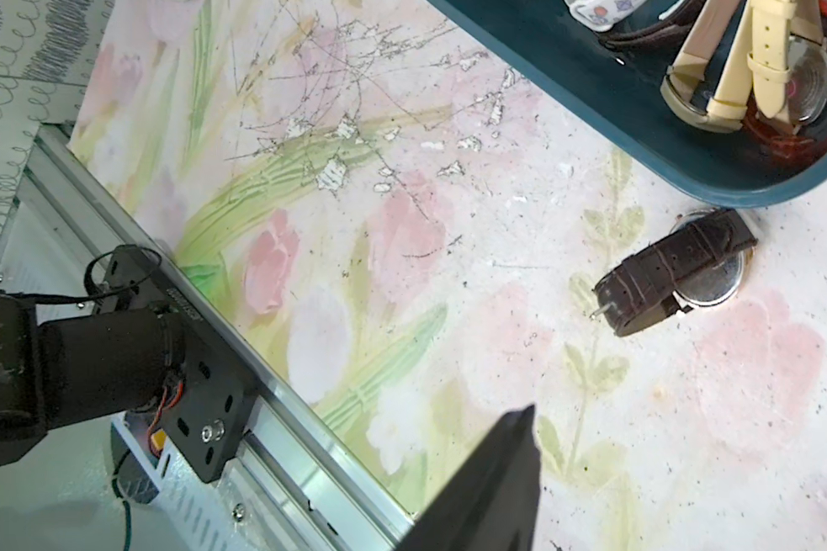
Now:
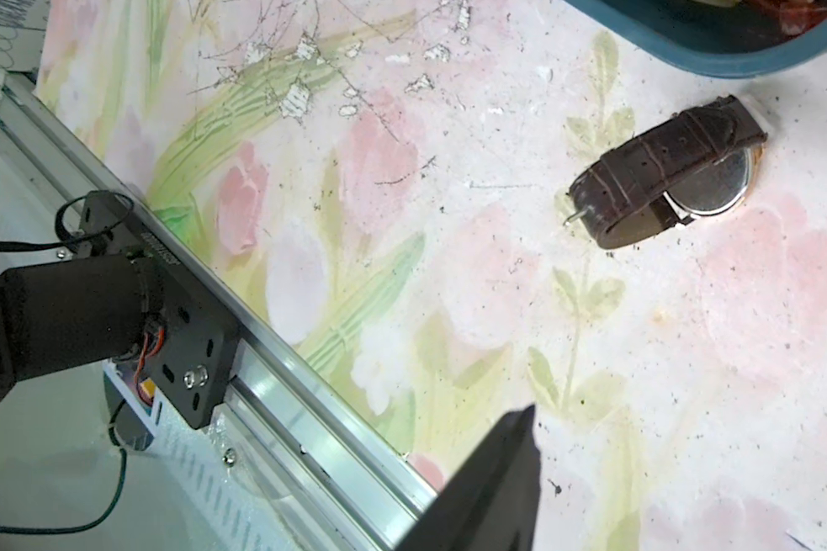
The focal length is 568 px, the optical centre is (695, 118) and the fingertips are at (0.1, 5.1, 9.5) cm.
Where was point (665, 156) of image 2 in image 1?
[674, 263]
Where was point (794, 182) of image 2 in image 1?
[779, 280]
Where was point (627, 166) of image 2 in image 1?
[643, 270]
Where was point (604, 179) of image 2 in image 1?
[625, 280]
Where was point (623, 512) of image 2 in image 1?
out of view
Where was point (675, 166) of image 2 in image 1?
[683, 270]
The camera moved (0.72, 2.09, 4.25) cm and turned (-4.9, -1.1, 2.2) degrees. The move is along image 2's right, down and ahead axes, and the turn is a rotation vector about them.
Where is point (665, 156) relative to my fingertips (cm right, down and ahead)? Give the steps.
Same point in image 1: (674, 263)
Lens distortion: small, but non-square pixels can throw off triangulation
Depth by eye ≈ 17.2 cm
Right of the camera = (x − centre x) × depth ÷ focal length = (665 − 695) × 17.2 ÷ 568 = -0.9 cm
Down from the camera = (y − centre y) × depth ÷ focal length = (156 − 118) × 17.2 ÷ 568 = 1.2 cm
Offset = (right, down, depth) − fingertips = (-0.9, 1.2, 17.2) − (0.1, 5.1, 9.5) = (-1.0, -3.9, 7.7) cm
Between the fingers? no
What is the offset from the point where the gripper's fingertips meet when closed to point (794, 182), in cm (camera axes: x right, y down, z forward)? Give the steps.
Same point in image 1: (779, 280)
Lens distortion: small, but non-square pixels can throw off triangulation
Depth by eye ≈ 20.9 cm
Right of the camera ≈ 3.7 cm
Down from the camera ≈ 2.2 cm
Offset = (right, down, depth) − fingertips = (3.7, 2.2, 20.9) − (0.1, 5.1, 9.5) = (3.6, -2.9, 11.4) cm
Between the fingers? no
